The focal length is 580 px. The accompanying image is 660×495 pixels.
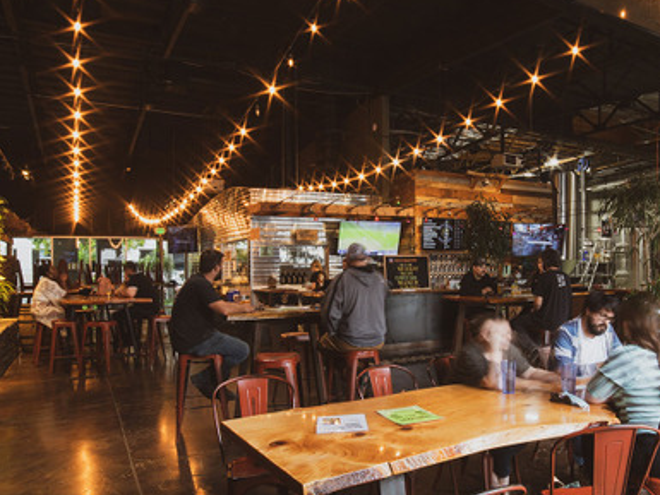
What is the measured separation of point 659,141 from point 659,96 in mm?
1920

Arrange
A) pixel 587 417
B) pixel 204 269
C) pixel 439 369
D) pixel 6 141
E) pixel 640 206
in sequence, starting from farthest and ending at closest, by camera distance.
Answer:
pixel 6 141 → pixel 640 206 → pixel 204 269 → pixel 439 369 → pixel 587 417

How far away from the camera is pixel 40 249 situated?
17.8 m

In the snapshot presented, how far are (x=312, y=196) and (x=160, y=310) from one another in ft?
14.4

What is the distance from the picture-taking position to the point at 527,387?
3075mm

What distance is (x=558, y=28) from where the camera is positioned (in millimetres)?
8938

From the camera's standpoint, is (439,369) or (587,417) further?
(439,369)

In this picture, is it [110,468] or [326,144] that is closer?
[110,468]

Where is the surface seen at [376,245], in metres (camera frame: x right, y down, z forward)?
(0.98, -0.02, 11.45)

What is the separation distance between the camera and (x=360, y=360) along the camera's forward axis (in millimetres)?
5693

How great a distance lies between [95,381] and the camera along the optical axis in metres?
8.39

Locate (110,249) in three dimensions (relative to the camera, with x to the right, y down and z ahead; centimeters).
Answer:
(-584, 10, 1739)

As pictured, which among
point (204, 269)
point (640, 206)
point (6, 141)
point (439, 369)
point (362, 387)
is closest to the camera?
point (362, 387)

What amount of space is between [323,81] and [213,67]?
1.94 m

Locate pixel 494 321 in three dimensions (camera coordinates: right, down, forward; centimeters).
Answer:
(93, 41, 310)

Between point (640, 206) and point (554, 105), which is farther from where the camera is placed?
point (554, 105)

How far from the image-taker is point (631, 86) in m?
11.6

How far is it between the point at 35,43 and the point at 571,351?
9553 mm

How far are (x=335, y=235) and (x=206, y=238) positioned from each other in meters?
6.15

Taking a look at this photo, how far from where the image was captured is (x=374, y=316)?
5463 millimetres

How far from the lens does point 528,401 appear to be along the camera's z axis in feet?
9.12

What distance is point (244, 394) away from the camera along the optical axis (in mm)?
3448

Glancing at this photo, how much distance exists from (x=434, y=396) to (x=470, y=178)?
9416 mm
